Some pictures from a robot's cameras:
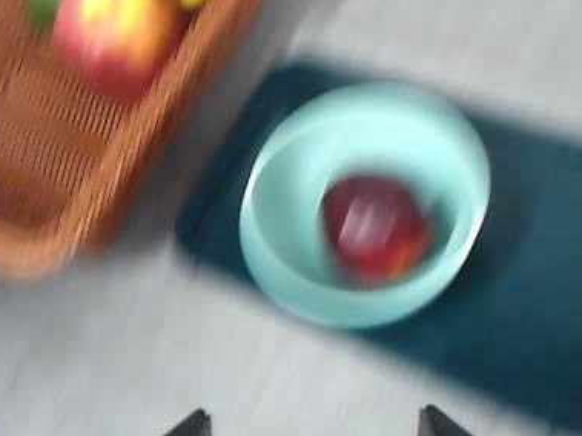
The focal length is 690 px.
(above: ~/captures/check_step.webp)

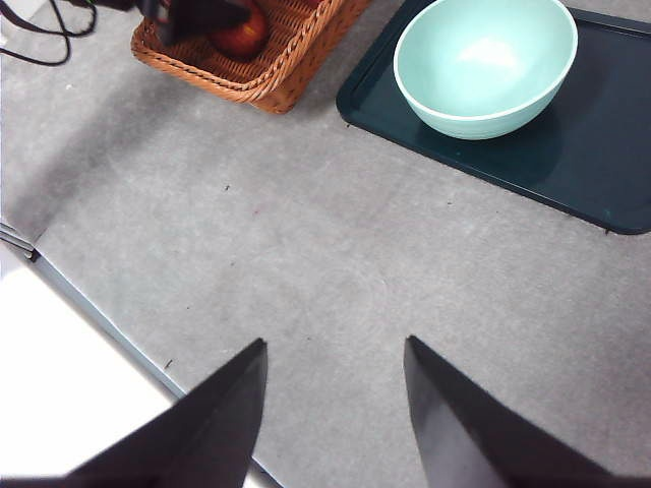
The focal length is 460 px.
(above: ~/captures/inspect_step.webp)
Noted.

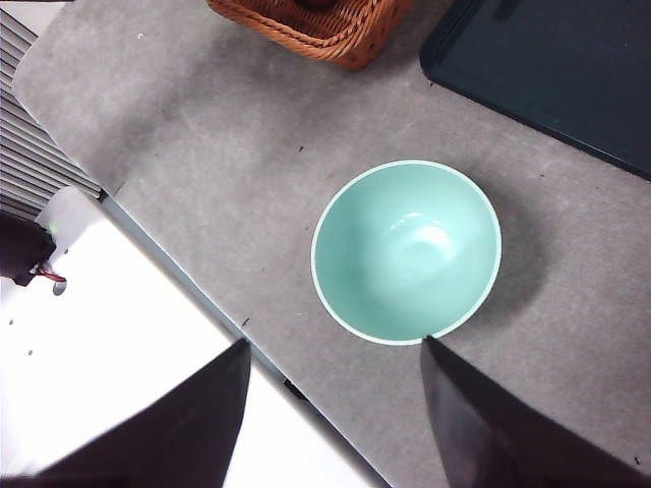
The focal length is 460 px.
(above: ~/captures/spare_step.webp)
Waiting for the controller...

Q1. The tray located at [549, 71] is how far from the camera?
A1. About 33.6 centimetres.

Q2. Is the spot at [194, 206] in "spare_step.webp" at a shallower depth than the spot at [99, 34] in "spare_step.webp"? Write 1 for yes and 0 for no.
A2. 1

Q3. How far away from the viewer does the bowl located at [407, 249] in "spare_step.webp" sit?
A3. About 33.6 centimetres.

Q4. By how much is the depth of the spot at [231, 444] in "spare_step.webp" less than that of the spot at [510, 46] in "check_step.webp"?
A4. 31.7 centimetres.

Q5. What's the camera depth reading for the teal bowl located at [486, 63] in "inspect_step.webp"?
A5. About 36.7 centimetres.

